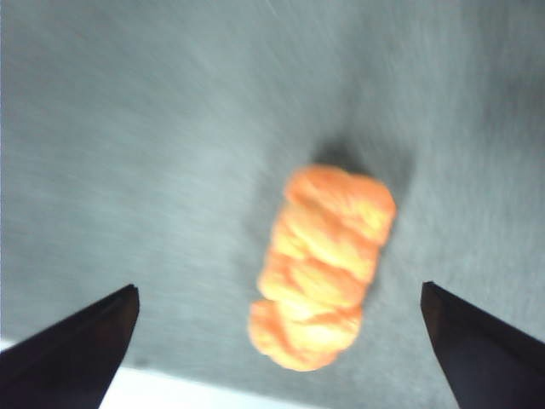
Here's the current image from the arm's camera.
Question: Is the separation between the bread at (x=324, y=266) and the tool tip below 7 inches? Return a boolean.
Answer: true

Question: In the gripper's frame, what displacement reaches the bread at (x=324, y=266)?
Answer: 0.9 inches right, 1.0 inches down, 2.4 inches forward

